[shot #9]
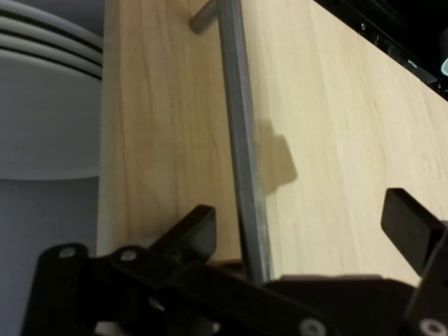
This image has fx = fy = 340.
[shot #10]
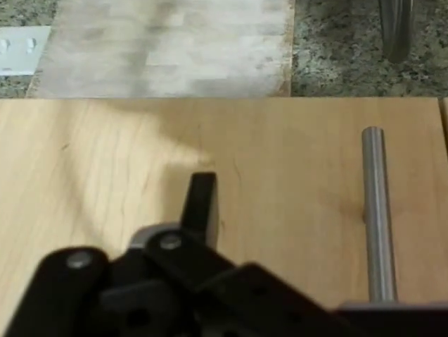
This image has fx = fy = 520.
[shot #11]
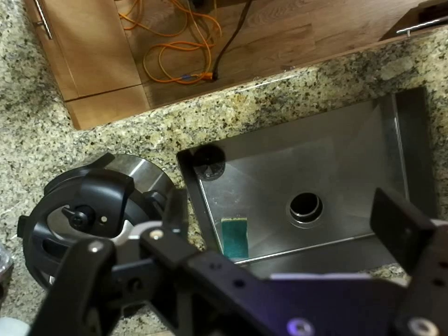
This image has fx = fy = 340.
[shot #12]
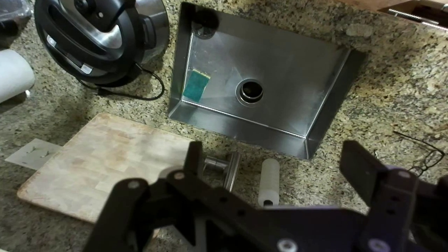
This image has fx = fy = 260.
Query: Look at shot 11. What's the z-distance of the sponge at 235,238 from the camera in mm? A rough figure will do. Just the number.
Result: 937
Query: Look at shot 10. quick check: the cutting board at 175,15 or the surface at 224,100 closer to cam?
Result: surface at 224,100
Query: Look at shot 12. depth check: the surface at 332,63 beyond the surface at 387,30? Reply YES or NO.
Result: YES.
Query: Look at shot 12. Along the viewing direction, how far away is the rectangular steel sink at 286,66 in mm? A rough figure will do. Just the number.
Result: 865
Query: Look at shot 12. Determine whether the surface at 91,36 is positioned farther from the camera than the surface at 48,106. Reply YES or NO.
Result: NO.
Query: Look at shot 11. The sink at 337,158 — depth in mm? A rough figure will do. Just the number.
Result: 864
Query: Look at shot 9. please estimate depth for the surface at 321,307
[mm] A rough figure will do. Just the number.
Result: 86
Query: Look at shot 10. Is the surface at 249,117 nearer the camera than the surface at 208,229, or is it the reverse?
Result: surface at 208,229
